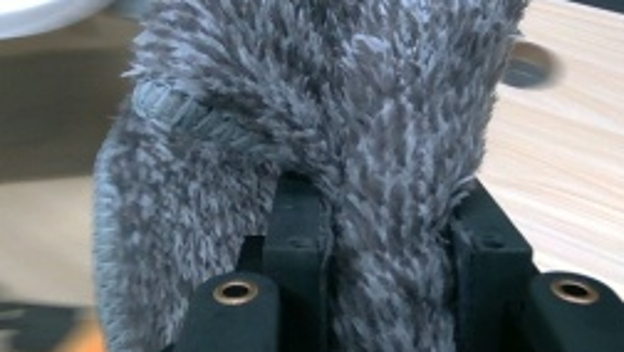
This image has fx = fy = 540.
The estimated depth of the grey cloth at pixel x=360, y=107 from the camera is 0.08 m.
The camera depth at the spot at pixel x=286, y=206 is 0.08 m.
The z-distance from the camera to the spot at pixel x=137, y=8 is 0.26 m.
